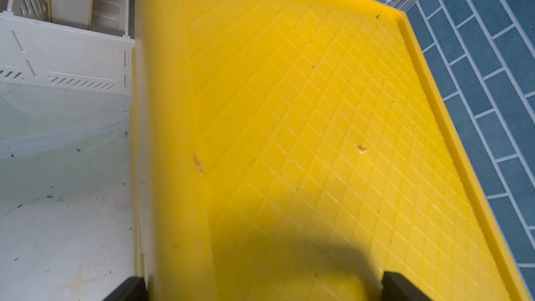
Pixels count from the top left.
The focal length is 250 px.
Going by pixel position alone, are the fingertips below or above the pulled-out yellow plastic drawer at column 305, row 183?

below

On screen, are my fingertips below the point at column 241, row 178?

yes

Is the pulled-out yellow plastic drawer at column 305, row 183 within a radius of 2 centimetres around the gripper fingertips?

no

